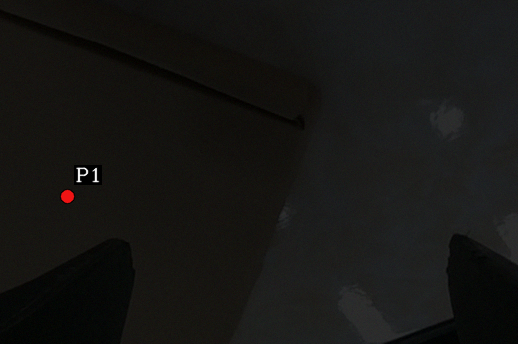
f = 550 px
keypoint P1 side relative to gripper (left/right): left
